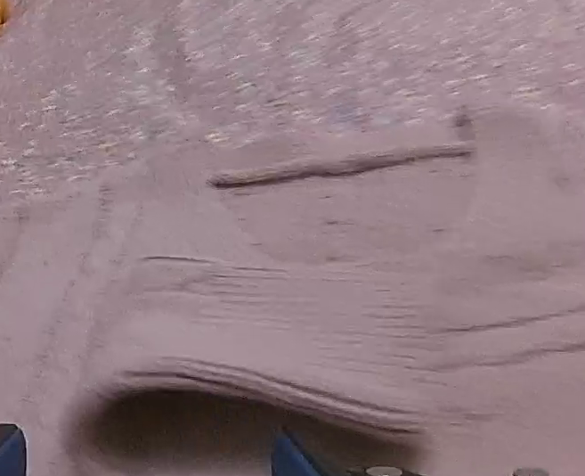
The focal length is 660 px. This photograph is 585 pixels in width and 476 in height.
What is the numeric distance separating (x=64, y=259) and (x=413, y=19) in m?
0.300

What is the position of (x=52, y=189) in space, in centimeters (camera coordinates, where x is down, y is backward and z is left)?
(-2.8, -35.4, 13.3)

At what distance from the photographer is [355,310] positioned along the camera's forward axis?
18.6 centimetres

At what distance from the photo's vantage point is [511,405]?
0.659ft

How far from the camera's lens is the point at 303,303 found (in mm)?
188

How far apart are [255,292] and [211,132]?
0.652 feet

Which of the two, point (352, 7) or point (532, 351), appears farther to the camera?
point (352, 7)

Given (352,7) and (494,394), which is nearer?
(494,394)

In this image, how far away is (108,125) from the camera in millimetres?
407

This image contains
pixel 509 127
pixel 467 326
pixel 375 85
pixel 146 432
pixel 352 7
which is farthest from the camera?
pixel 352 7

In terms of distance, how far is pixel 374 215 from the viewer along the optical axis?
28.9cm

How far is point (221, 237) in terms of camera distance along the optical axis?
11.53 inches

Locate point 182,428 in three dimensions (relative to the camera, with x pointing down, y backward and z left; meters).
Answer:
(0.054, -0.183, 0.030)

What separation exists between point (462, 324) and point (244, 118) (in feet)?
0.653

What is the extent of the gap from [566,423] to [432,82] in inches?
9.30

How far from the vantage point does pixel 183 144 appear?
36.4 centimetres

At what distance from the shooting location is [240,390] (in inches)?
6.30

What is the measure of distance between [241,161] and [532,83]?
17.5 cm

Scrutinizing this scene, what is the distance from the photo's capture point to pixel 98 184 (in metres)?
0.346

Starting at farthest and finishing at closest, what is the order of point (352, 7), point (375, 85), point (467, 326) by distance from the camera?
point (352, 7) → point (375, 85) → point (467, 326)

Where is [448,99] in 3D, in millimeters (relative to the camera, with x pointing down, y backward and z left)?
(-77, -360, -89)

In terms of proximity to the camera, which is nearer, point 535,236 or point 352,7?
point 535,236

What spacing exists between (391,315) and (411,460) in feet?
0.135
